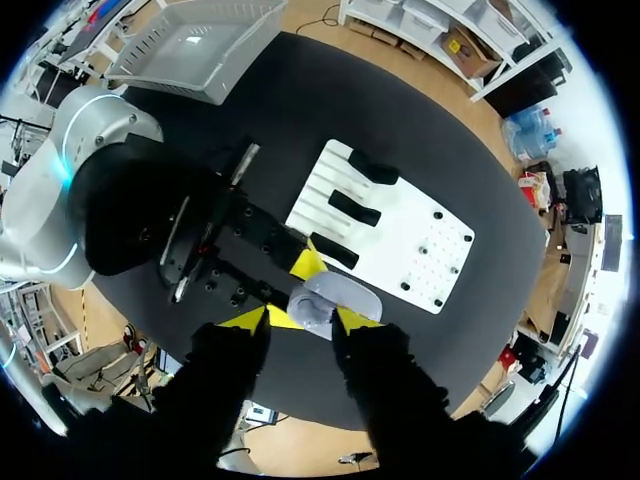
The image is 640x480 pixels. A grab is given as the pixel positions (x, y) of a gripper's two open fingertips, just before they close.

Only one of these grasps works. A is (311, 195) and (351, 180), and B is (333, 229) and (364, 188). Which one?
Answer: B

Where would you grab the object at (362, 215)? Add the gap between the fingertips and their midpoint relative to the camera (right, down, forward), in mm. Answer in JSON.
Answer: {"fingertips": [[343, 222], [357, 194]], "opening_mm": 42, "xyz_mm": [57, -32, 275]}

